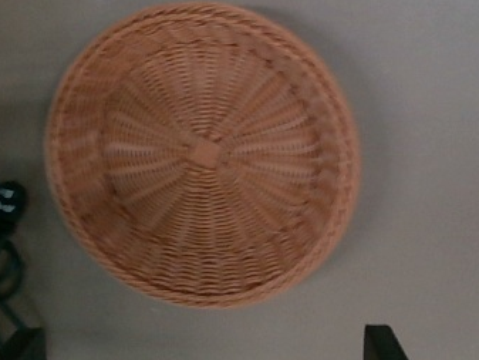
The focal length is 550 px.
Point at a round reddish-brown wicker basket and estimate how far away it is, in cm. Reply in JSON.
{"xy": [203, 157], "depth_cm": 54.3}
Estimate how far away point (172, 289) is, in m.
0.538
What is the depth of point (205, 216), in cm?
55.6
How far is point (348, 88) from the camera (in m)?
0.533
